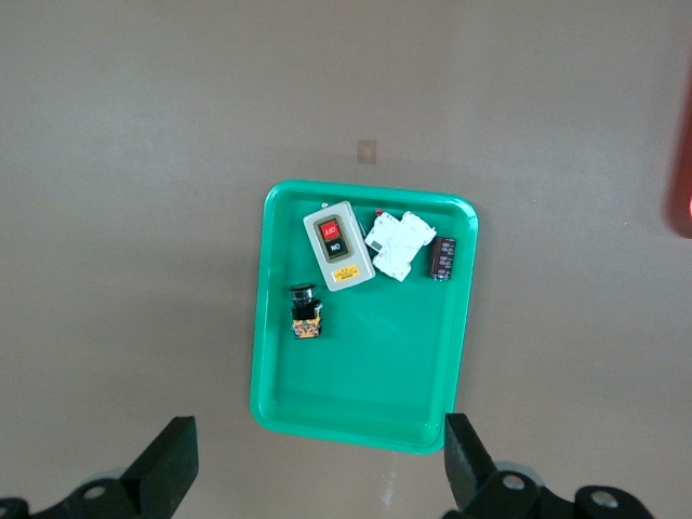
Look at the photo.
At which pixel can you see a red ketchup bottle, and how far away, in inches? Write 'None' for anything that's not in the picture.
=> None
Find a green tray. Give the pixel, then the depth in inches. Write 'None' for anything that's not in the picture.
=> 357,377, 22 in
